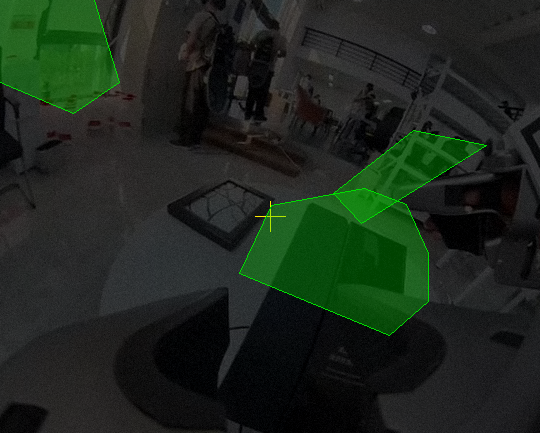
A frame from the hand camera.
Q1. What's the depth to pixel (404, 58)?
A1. 422 cm

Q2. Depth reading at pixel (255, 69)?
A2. 248 cm

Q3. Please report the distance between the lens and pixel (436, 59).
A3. 386 cm

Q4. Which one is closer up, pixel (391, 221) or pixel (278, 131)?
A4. Pixel (391, 221)

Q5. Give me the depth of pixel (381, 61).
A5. 450 cm

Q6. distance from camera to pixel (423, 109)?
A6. 155 cm

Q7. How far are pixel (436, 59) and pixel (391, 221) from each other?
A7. 711 cm

